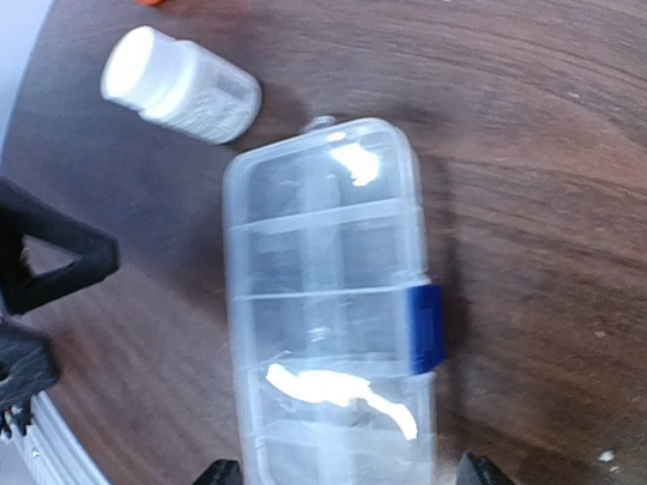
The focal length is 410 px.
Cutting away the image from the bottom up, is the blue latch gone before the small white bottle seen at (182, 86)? Yes.
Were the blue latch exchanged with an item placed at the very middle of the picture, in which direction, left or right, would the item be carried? Right.
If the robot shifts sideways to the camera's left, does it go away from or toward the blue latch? Away from.
